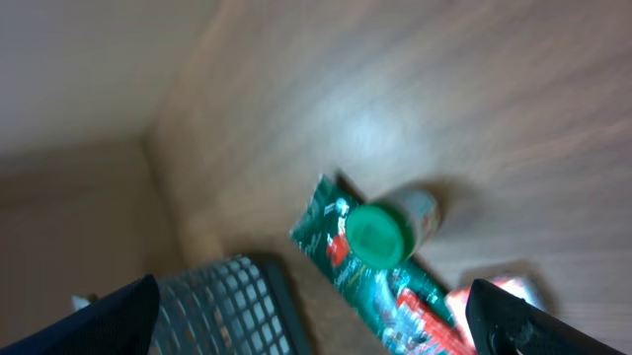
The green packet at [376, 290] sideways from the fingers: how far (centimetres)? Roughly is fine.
right by 8cm
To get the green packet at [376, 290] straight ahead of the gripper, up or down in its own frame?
down
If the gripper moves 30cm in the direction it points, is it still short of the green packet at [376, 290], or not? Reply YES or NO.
NO
